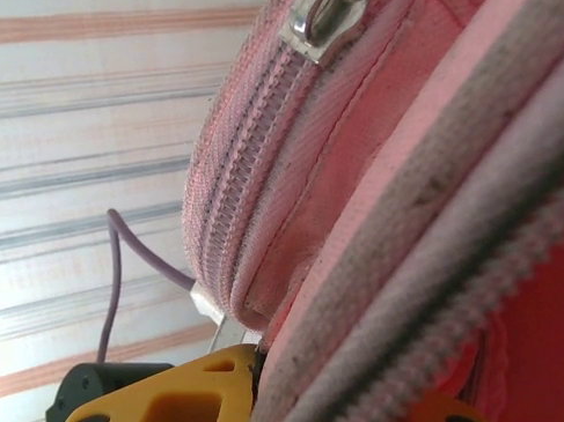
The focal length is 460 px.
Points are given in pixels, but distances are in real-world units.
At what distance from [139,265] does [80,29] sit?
1.228 feet

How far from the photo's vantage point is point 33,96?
0.650 meters

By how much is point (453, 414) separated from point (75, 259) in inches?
28.98

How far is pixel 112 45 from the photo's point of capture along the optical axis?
677 mm

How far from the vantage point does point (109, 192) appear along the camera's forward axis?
0.712 metres

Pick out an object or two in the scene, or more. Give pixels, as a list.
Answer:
- bag (393, 154)

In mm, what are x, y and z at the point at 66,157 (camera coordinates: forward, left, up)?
(681, 326, 81)

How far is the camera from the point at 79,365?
0.260m

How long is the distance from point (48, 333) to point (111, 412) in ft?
2.478

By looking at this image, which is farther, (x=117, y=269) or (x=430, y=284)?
(x=117, y=269)

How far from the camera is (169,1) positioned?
0.693m

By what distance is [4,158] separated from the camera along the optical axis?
2.135 ft

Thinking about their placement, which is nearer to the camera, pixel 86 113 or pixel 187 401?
pixel 187 401

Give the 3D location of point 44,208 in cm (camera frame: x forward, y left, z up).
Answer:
(68.3, 36.0, 0.4)

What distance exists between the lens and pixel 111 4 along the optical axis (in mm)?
665

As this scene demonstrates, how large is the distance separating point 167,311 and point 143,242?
5.08 inches

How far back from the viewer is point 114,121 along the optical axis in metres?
0.697

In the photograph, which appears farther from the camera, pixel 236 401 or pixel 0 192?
pixel 0 192
